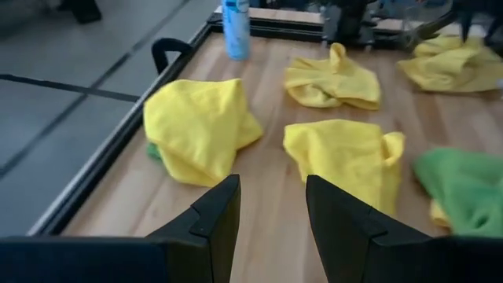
<question>Turning the image 90 degrees counterclockwise, in which half would the green towel near (460, 175) land, top or bottom?
A) top
B) bottom</question>
<answer>A)</answer>
<question>In a top-bottom mirrored copy of this photo, which side shows the green towel near (460, 175), left or right?
A) right
B) left</question>
<answer>A)</answer>
